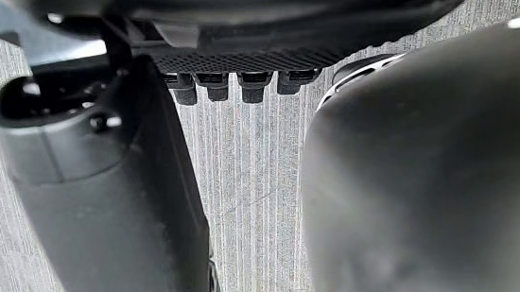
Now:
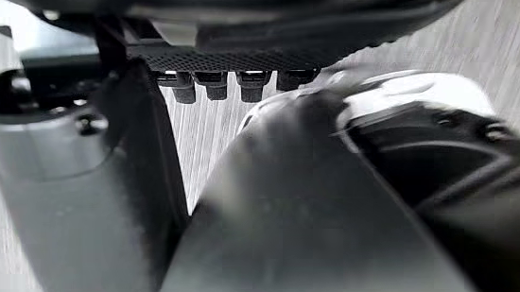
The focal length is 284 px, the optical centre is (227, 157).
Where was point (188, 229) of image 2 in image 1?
on the gripper
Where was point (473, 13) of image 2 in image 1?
out of view
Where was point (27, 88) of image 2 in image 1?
on the gripper
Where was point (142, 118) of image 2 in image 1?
on the gripper
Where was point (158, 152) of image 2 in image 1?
on the gripper
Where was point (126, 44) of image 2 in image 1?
on the gripper
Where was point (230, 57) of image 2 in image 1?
on the gripper
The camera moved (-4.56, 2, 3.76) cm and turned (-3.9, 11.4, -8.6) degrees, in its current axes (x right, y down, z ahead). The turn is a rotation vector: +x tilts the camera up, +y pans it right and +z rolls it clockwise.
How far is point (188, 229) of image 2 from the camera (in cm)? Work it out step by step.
In image 1: it moves with the camera, so can't triangulate
Depth ≈ 7.5 cm
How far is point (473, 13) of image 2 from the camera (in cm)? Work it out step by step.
In image 1: out of view, so can't triangulate
Depth ≈ 52.0 cm
